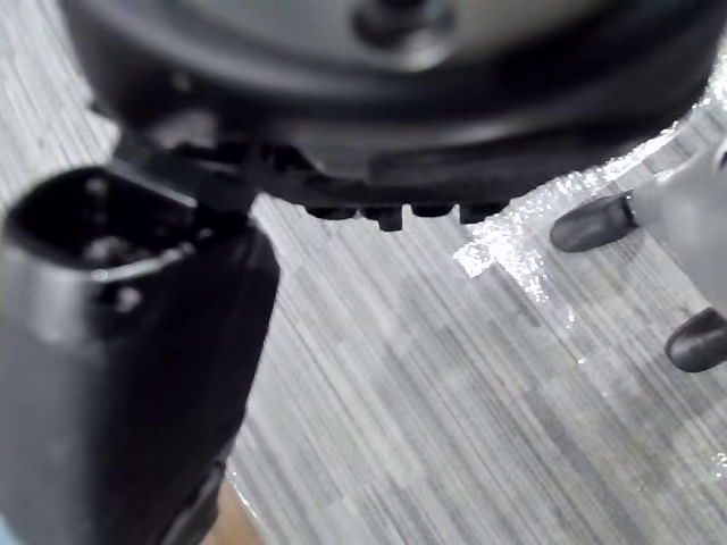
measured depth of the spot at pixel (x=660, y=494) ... 0.547 meters.
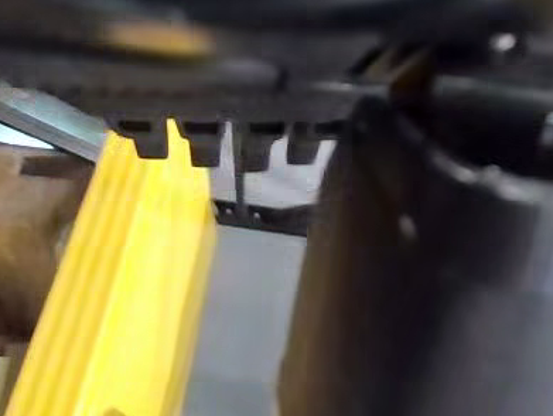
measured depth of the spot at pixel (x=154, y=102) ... 0.067 meters.
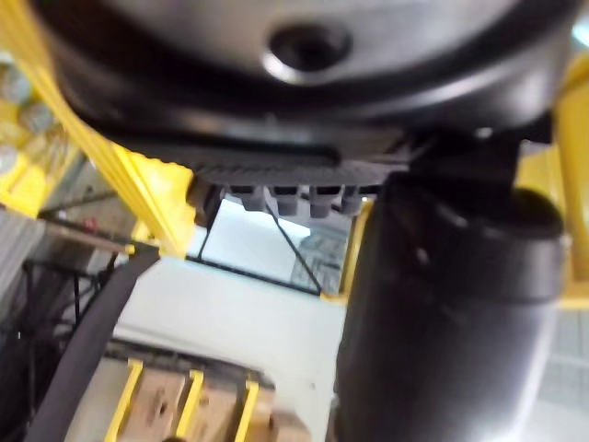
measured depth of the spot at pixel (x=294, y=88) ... 0.047 meters.
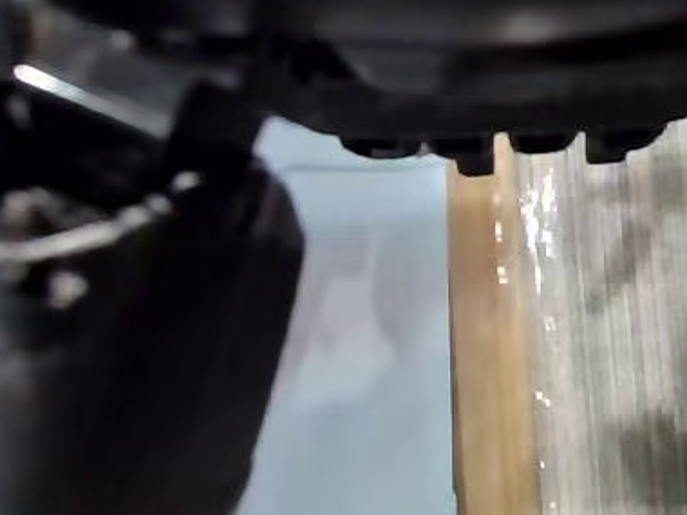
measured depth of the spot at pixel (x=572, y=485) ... 0.665 meters.
